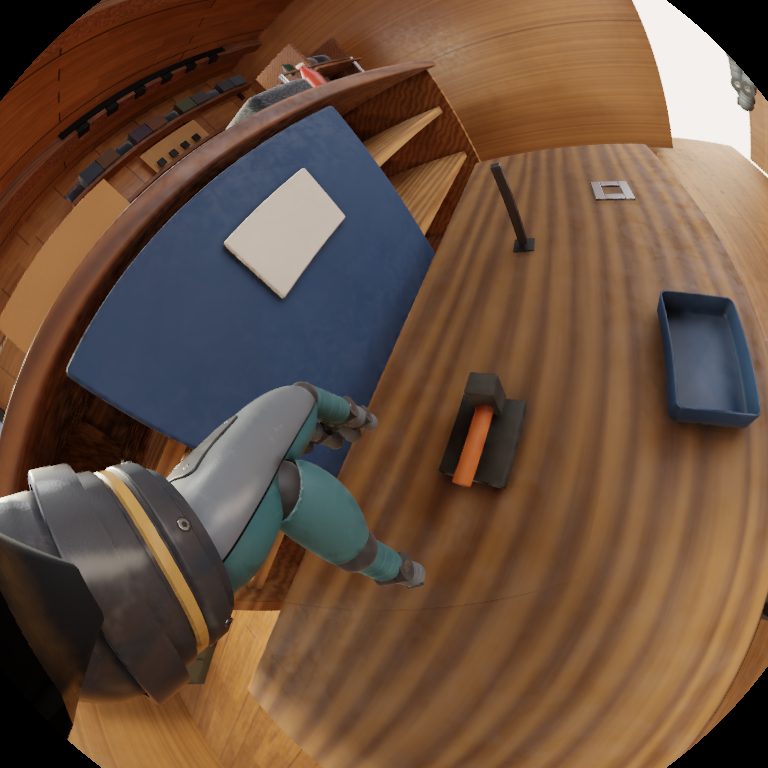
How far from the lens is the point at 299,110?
41.2 centimetres

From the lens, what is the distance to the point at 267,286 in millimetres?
454

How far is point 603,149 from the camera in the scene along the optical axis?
443 millimetres

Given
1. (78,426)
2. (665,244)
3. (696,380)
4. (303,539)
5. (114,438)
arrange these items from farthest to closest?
1. (114,438)
2. (78,426)
3. (665,244)
4. (696,380)
5. (303,539)

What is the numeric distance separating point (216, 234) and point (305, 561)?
0.524 metres

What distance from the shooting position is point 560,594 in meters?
0.183

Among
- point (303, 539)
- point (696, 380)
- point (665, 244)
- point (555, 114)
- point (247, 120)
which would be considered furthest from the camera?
point (555, 114)

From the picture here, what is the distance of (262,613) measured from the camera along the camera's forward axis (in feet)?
3.929

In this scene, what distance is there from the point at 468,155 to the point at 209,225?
1.644 m

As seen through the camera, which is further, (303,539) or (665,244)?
(665,244)

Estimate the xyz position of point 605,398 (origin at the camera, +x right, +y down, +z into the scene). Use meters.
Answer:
(0.244, 0.016, 0.251)

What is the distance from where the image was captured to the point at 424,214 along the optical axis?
1006 mm

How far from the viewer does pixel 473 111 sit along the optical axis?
1952 mm

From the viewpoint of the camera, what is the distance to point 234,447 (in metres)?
0.082

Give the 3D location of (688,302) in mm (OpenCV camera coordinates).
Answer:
(381, -102, 202)

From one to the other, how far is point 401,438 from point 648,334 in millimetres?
357

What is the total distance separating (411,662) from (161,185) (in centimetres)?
71.5

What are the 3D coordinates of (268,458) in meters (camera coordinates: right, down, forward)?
(-0.038, 0.024, 0.086)

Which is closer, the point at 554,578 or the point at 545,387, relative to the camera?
the point at 554,578

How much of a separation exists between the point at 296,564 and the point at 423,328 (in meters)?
0.924

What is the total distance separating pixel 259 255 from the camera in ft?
1.382

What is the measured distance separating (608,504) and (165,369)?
1.873 ft

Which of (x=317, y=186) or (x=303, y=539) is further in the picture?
(x=317, y=186)
